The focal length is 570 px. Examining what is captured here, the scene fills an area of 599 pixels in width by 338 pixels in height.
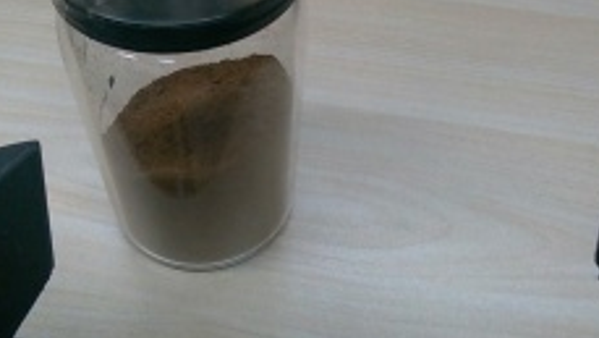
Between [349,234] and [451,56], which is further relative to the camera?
[451,56]

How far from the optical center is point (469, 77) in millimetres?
266

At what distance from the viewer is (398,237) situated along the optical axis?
211 mm

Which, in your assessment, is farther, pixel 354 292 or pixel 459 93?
pixel 459 93

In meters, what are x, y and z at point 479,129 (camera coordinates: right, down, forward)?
(0.076, -0.017, 0.245)

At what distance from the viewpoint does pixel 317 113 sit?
247 mm

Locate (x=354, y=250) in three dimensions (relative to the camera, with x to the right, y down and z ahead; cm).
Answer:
(1.9, 2.8, 20.6)

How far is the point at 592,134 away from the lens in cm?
24.7

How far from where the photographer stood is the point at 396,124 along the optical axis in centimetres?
24.5

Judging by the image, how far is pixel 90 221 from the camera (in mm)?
208

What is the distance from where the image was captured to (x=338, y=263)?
203mm

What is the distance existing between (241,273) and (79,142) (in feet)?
0.304

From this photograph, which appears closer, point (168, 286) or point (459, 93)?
point (168, 286)

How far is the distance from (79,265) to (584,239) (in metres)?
0.181

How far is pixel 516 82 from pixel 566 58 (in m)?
0.034

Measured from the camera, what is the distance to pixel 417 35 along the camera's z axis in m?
0.284

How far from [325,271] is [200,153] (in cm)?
7.0

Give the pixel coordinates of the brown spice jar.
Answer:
(173, 56)
